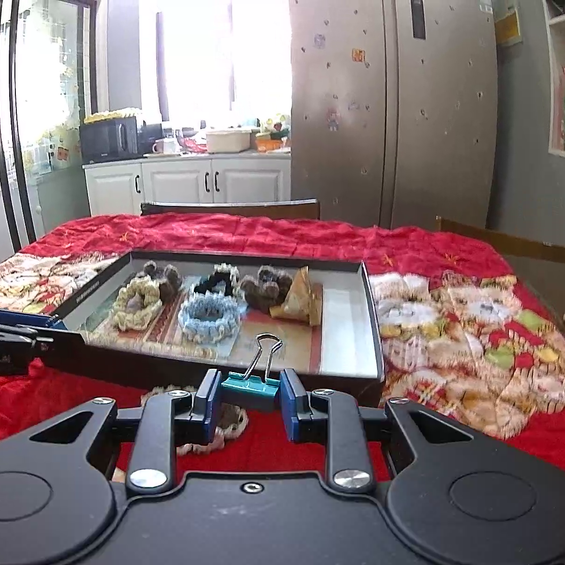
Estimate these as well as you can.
Question: Is the measured width of the pale blue crocheted scrunchie below 0.04 metres?
Answer: no

Question: Someone wants to drag the teal metal binder clip to the box at (x=337, y=354). Do they drag it right or left in the picture?
Answer: right

Question: left or right: which way does the pale blue crocheted scrunchie go to reach the box at (x=337, y=354)?
Answer: right

Question: To be at the teal metal binder clip, must the box at (x=337, y=354) go farther from the camera or closer to it?
Answer: closer

